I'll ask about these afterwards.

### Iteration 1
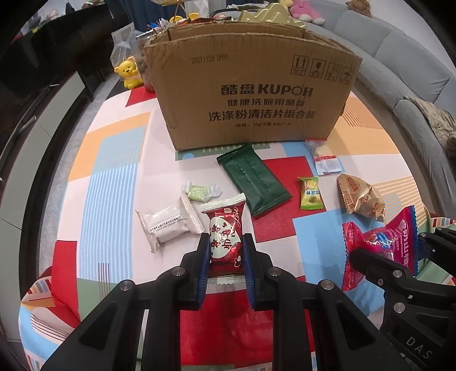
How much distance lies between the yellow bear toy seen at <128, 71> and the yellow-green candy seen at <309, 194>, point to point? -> about 47.7cm
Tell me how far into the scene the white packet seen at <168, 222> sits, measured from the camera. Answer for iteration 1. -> about 17.1cm

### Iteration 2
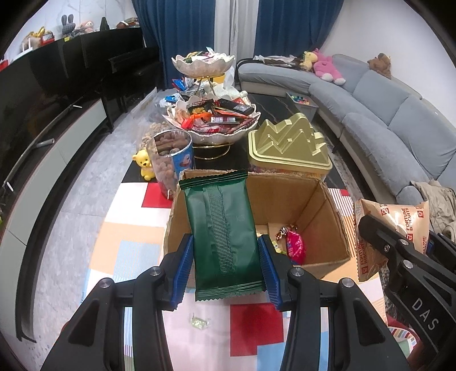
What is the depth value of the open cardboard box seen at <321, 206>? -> about 26.4cm
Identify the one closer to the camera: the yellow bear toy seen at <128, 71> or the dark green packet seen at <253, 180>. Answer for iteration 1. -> the dark green packet
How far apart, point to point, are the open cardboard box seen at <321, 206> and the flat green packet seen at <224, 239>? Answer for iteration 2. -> about 22.0cm
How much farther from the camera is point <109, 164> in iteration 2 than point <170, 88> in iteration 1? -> 96.6cm
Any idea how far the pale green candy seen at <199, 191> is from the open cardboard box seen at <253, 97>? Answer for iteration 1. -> about 12.4cm
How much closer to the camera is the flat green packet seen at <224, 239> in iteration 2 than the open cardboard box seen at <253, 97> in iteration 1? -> 5.2cm
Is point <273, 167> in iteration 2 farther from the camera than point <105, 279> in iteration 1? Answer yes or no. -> yes
